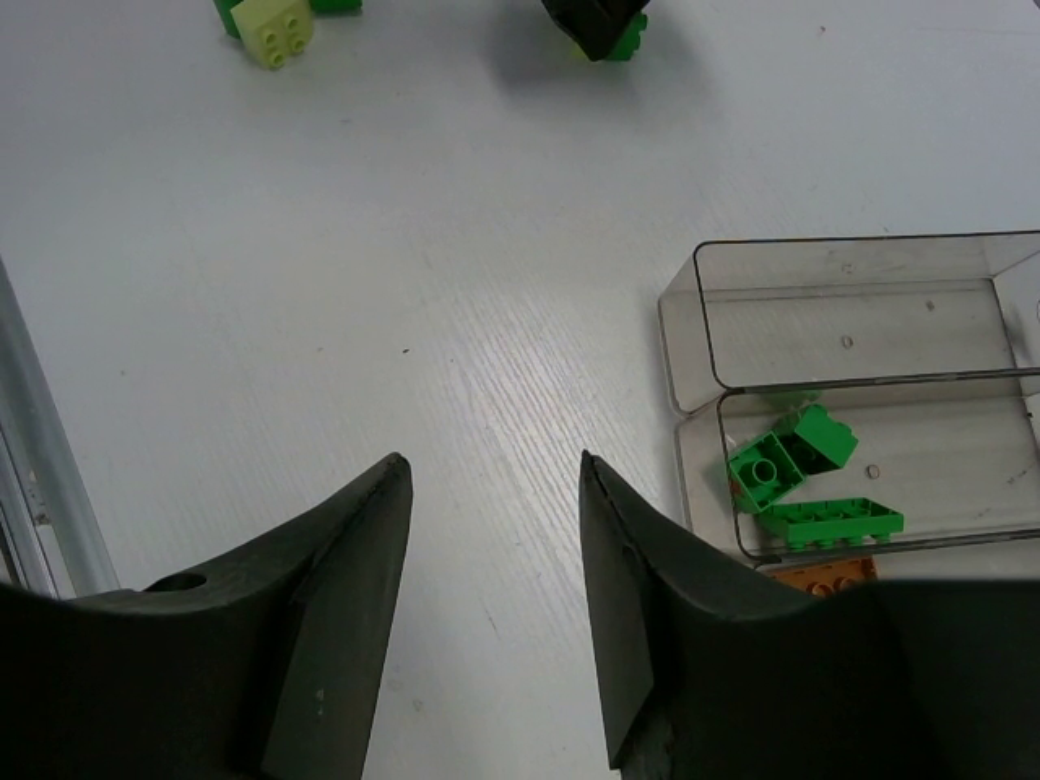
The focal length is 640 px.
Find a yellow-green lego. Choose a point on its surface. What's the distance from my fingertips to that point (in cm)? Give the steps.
Where the fingertips would meet: at (493, 470), depth ≈ 14.9 cm
Yellow-green lego: at (277, 28), depth ≈ 36.6 cm
Ahead = object depth - fingertip depth = 36.6 - 14.9 = 21.7 cm
Right of the fingertips ≈ -13.5 cm
Down from the fingertips ≈ -23.2 cm
Distance = √(ahead² + right² + down²) = √(21.7² + (-13.5)² + (-23.2)²) = 34.5 cm
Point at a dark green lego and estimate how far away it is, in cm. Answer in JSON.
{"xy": [626, 47], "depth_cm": 40.2}
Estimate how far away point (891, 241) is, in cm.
33.8
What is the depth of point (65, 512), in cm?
31.7
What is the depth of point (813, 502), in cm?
34.8
